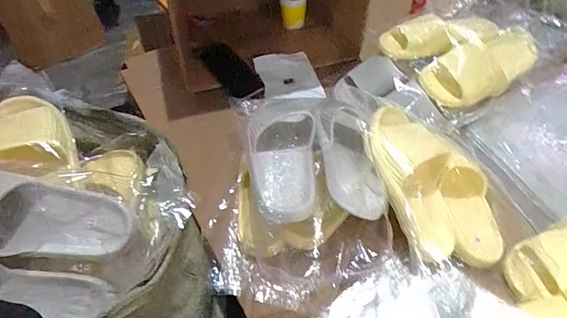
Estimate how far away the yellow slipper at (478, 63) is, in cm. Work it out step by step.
Edges: (424, 91), (536, 47)
Real span across the line of sight ≈ 23.2 cm
Span in the image = √((536 - 424)² + (91 - 47)²) = 120 px
Focal length ≈ 400 px
Distance = focal length × real span / span in the image = 400 × 23.2 / 120 = 77.3 cm
